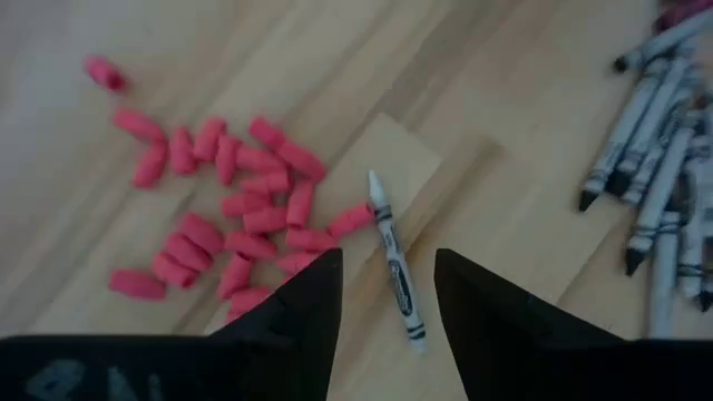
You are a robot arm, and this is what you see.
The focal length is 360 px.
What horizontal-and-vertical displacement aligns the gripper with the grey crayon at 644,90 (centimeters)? It needs 13.8 centimetres to the right and 4.7 centimetres up.
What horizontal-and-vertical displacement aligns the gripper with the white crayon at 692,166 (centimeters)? It needs 16.3 centimetres to the right and 1.0 centimetres up.
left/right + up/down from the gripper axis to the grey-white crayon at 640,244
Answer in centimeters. The in-plane displacement from the gripper axis to the grey-white crayon at 640,244 amounts to 13.3 centimetres to the right and 2.7 centimetres down.
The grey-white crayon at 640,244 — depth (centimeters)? I'd say 18.3 centimetres.
